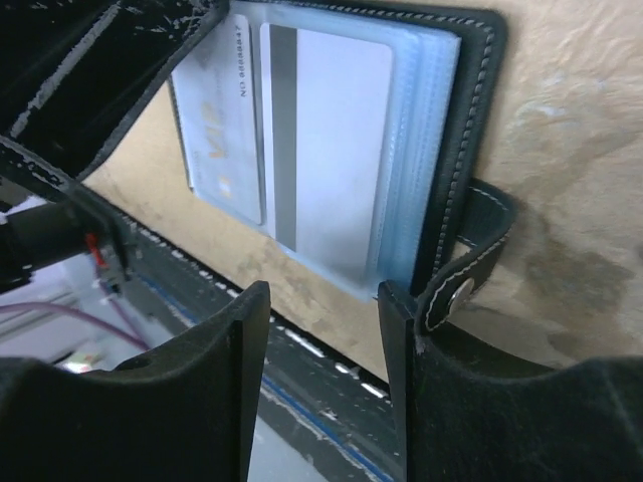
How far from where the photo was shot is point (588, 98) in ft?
0.289

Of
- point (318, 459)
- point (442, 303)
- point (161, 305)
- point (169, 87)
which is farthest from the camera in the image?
point (161, 305)

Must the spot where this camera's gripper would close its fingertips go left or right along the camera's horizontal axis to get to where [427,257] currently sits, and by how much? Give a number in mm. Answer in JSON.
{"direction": "right", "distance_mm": 34}

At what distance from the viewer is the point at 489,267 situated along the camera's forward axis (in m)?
0.110

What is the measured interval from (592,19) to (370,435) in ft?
0.647

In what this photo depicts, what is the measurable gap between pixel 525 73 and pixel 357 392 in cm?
16.1

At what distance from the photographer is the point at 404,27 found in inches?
3.91

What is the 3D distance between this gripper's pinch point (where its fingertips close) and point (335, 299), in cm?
3.9

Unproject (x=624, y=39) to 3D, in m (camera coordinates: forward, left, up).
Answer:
(0.080, -0.061, 0.043)

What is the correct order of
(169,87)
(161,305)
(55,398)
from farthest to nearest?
(161,305) → (169,87) → (55,398)

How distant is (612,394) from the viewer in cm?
3.4

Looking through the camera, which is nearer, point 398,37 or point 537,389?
point 537,389

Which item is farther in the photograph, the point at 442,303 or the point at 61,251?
the point at 61,251

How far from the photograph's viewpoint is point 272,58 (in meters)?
0.132

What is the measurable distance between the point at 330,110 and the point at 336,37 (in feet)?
0.069

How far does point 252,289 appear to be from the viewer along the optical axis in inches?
5.18

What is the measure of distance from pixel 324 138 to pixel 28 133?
0.086 meters

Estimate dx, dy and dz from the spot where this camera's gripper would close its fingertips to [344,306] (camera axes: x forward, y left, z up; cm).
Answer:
(3.5, -0.9, -1.2)

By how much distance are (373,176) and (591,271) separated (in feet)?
0.216

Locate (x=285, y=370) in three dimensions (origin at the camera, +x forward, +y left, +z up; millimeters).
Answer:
(247, 27, -77)

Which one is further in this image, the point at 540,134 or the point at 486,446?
the point at 540,134

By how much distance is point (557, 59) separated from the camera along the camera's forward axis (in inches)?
3.51

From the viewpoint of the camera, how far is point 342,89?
0.117 m

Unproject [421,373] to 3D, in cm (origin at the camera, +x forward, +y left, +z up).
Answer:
(8.9, -2.1, -2.9)

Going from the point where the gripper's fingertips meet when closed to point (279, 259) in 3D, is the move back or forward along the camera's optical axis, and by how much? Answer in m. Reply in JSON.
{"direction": "forward", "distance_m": 0.056}

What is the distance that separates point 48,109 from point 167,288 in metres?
0.251

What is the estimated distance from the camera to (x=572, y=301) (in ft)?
0.359
